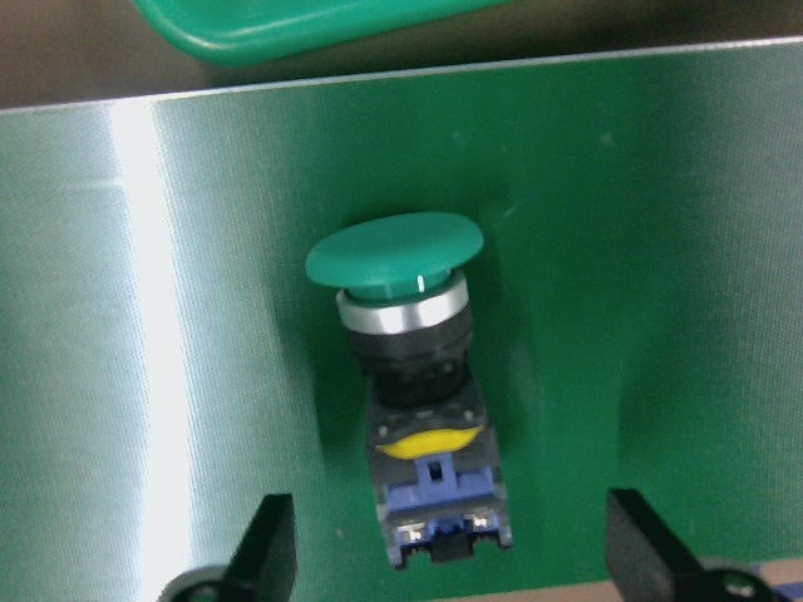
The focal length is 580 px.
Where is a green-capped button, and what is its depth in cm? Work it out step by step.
Location: (397, 256)
Edge pixels: (308, 274), (481, 240)
Span in pixels = √((481 − 308)² + (274 − 240)²) = 176 px
Actual span ≈ 4.0 cm
Distance = focal length × actual span / span in pixels = 580 × 4.0 / 176 = 13.2 cm
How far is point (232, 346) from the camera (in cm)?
15.3
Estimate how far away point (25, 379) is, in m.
0.15
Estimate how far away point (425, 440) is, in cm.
12.9
